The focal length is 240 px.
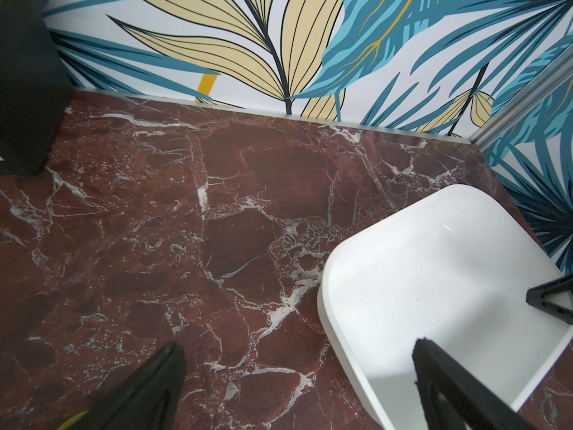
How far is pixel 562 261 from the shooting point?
483 mm

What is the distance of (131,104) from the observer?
35.3 cm

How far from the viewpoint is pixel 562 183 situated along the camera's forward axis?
1.577ft

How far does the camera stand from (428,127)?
56.9 cm

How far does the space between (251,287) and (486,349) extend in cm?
25.2

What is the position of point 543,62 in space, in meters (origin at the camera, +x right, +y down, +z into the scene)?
(0.535, -0.297, 0.472)

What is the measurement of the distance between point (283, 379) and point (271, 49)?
0.410 meters

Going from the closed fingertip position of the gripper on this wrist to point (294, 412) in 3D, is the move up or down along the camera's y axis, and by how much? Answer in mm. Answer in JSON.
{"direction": "down", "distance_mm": 124}

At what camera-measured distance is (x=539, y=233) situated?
0.520 metres

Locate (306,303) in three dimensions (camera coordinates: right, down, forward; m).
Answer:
(0.024, 0.096, 0.280)

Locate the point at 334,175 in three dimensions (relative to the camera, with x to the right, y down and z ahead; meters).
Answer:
(0.081, -0.061, 0.397)

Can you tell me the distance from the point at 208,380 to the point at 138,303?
9.6cm

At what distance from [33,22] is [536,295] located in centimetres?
56.4

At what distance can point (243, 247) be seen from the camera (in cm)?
29.6

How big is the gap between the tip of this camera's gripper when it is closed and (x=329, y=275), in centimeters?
10.8

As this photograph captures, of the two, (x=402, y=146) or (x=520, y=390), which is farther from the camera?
(x=402, y=146)

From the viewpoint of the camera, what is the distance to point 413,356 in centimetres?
9.4

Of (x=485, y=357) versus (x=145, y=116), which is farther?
(x=145, y=116)

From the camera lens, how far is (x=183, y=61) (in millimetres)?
363

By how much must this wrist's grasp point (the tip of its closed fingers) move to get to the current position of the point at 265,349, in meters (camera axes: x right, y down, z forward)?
(-0.025, 0.078, 0.152)

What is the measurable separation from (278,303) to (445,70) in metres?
0.510

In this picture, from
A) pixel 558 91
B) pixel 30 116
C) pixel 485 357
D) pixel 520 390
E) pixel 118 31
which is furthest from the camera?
pixel 558 91

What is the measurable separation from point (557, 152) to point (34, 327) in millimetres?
866

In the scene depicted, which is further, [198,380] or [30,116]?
[30,116]

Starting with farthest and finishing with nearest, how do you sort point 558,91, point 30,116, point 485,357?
point 558,91
point 30,116
point 485,357

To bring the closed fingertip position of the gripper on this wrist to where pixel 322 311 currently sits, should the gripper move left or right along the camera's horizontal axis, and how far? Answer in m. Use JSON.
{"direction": "right", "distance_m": 0.023}

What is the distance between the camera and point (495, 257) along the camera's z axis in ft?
0.915
